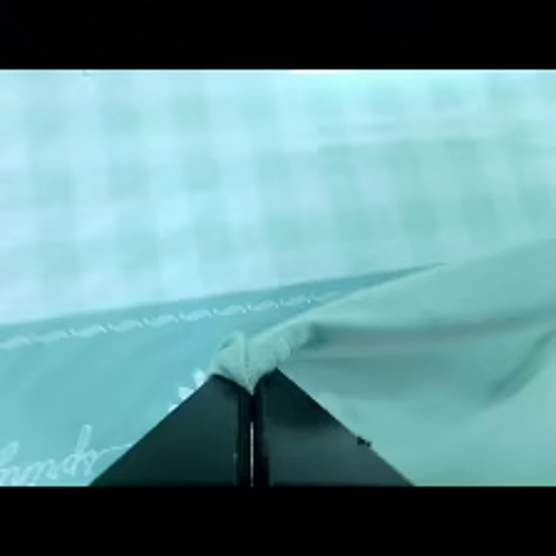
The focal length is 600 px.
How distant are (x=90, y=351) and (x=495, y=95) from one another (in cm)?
55.1

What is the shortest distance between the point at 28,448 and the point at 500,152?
597mm

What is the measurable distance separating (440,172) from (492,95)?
130 mm

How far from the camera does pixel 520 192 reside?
0.688 m

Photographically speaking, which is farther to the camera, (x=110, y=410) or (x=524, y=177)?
(x=524, y=177)

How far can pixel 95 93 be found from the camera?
2.091ft

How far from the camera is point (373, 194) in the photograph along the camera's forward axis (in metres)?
0.657

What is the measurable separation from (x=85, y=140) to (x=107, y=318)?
0.193 m

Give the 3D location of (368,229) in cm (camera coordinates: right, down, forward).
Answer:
(11.8, -6.3, 64.4)

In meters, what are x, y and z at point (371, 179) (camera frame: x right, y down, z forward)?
(0.124, -0.119, 0.661)

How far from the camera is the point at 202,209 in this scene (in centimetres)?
61.8

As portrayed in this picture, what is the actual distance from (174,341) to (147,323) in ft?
0.102

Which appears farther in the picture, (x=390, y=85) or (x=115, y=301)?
(x=390, y=85)

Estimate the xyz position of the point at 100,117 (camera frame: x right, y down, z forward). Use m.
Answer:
(-0.168, -0.180, 0.630)

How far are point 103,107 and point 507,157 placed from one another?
46.3 centimetres

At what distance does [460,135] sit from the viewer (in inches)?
27.35

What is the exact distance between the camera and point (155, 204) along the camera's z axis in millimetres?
611

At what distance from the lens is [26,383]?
54.3 cm

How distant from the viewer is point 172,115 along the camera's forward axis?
64.5 cm

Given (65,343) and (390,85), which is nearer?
(65,343)

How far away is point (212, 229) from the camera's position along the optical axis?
613mm
